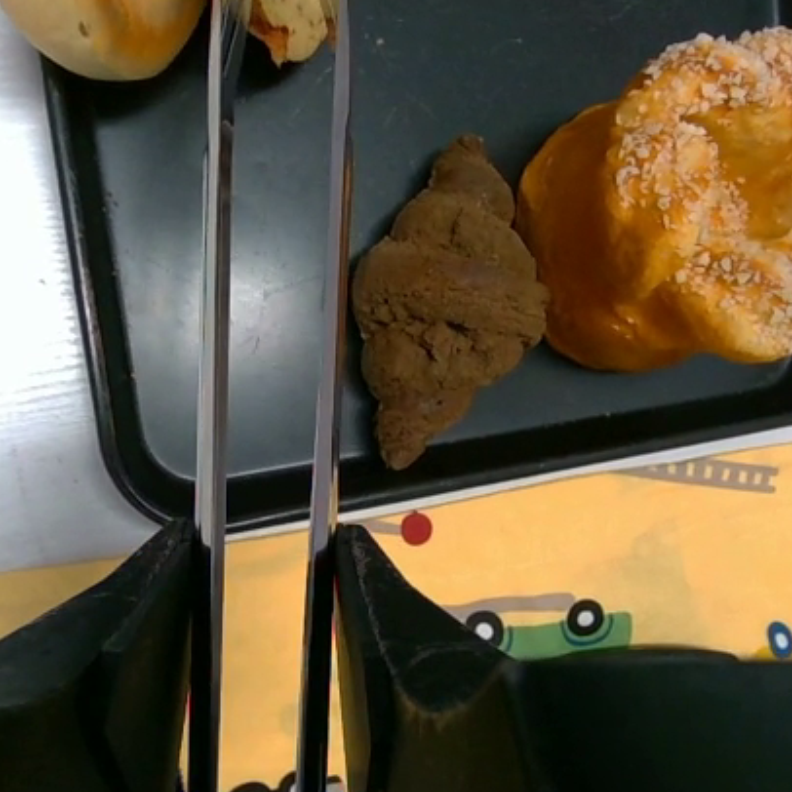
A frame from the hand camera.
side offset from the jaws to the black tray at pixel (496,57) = 0.086 m to the right.
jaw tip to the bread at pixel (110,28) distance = 0.157 m.
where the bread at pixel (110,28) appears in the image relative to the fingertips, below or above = Above.
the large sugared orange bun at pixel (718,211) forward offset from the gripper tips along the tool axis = 0.148 m.
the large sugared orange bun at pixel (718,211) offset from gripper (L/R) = 0.150 m to the right.
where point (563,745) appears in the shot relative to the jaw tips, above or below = Below.
